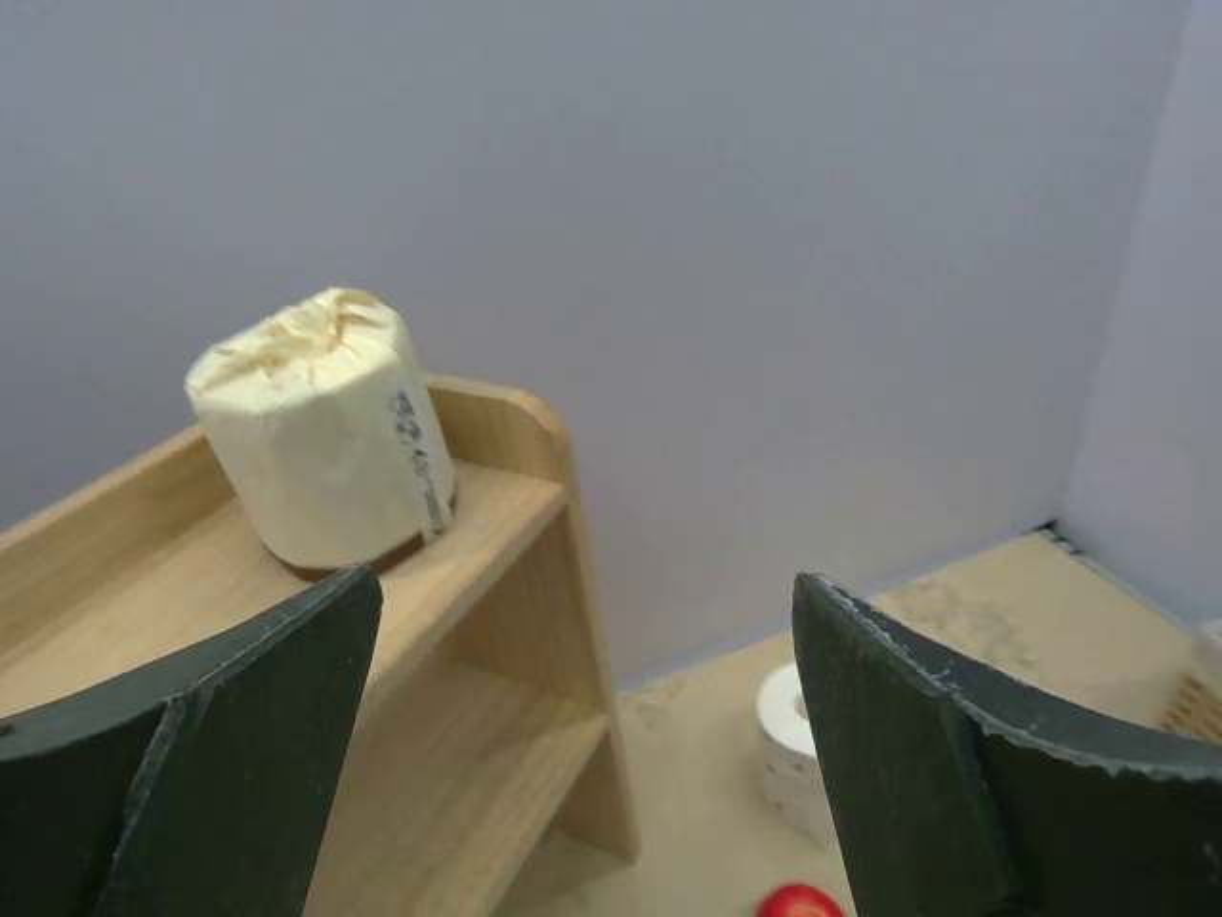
Hey, how wide's the cream paper-wrapped cylindrical roll? (in meters) Answer: around 0.103 m
